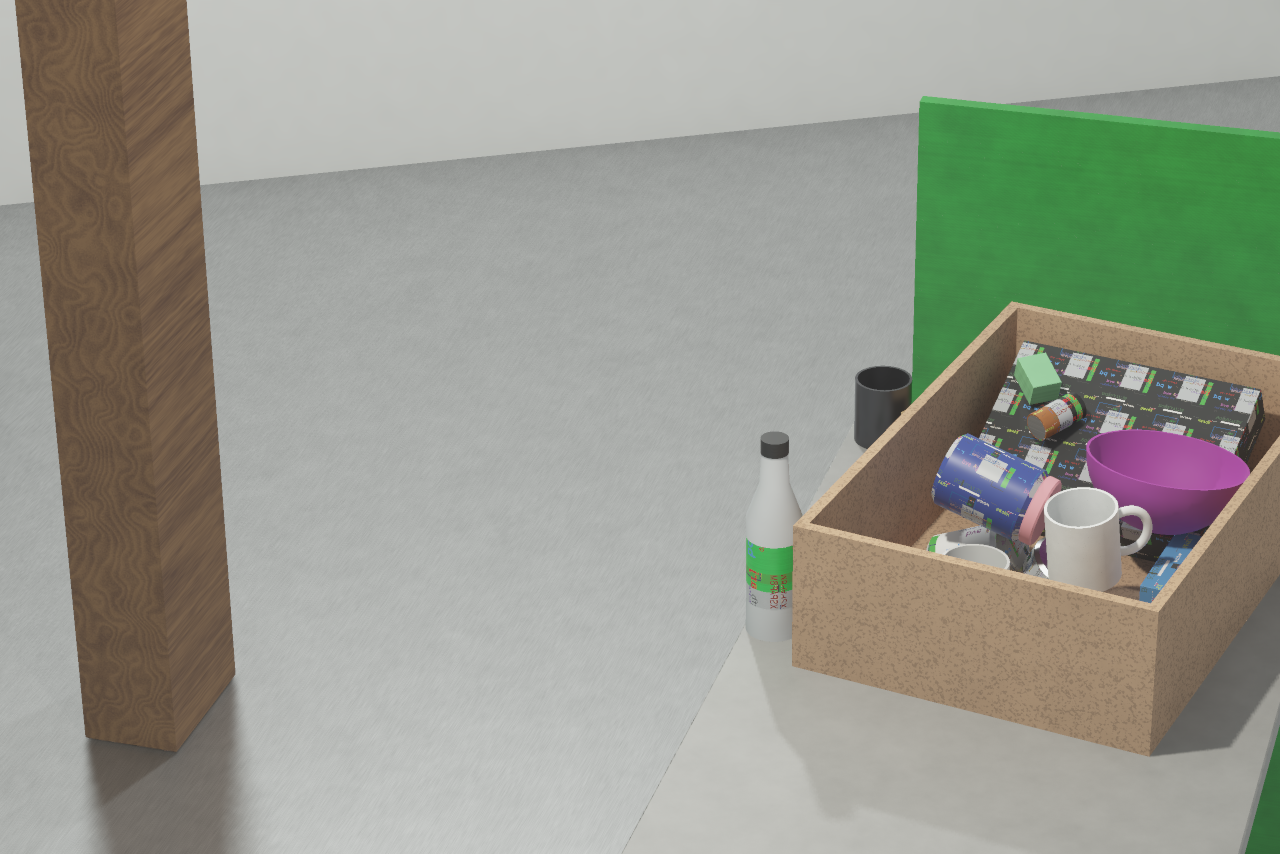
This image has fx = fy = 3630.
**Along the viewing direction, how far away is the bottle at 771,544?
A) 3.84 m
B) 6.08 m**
A)

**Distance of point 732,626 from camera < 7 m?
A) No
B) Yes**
B)

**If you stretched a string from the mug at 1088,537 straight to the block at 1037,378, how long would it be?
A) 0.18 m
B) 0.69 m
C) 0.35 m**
C)

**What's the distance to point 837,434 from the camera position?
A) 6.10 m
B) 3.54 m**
A)

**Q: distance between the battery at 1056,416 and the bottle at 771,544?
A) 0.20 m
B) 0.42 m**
B)

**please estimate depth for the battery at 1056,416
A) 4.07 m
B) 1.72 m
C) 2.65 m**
A)

